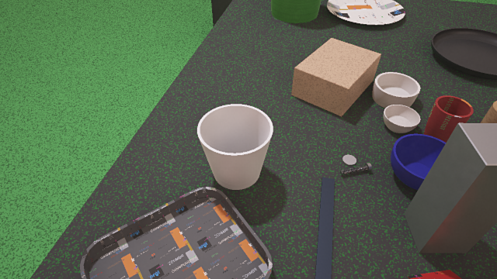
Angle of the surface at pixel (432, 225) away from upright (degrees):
0
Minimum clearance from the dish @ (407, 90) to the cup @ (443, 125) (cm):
5
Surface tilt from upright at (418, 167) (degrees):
89
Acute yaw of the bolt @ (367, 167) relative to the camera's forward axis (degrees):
76
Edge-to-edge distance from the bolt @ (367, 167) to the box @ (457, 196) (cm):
7
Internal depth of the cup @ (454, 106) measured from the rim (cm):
6
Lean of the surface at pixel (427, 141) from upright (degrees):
5
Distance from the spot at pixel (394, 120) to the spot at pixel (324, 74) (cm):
13
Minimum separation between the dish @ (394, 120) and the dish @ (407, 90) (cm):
1
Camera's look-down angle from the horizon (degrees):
44
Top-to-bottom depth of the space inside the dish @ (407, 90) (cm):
2
